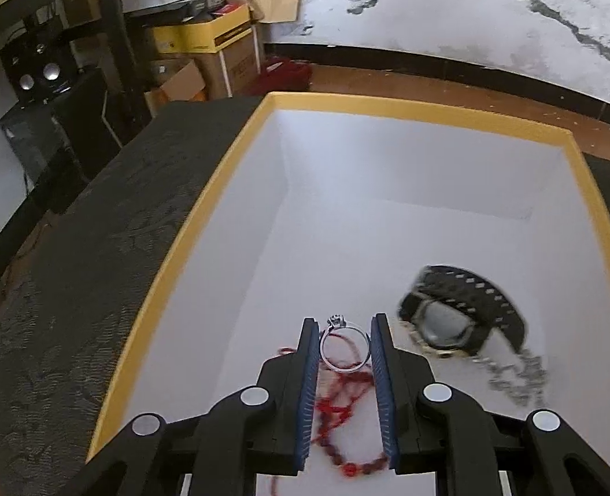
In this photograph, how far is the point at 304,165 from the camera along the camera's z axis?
306 mm

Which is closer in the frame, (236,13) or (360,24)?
(236,13)

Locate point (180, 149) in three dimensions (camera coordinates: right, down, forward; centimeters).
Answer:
(-15.5, -11.9, 40.6)

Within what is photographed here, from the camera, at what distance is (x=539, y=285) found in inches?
9.61

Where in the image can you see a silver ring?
(342,351)

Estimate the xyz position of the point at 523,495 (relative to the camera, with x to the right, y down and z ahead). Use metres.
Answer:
(0.045, 0.054, 0.051)

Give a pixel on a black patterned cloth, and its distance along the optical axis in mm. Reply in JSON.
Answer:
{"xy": [67, 304], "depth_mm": 282}

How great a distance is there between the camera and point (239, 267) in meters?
0.251

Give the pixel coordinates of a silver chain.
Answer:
(518, 376)

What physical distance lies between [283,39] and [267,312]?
1569 millimetres

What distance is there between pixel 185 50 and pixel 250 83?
12.97 inches

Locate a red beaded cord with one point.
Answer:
(339, 419)

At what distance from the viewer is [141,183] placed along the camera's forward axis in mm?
373

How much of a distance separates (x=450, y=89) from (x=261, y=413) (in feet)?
5.061

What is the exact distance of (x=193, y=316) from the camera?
0.193 metres

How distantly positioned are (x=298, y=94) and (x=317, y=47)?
142.3cm

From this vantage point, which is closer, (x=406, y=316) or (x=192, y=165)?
(x=406, y=316)

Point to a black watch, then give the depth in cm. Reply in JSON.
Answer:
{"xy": [461, 312], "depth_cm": 19.0}

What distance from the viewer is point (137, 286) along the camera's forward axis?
288 millimetres

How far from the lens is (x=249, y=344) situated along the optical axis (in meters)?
0.247

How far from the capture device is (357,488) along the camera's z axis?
0.179 m

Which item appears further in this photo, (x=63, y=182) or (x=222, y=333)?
(x=63, y=182)
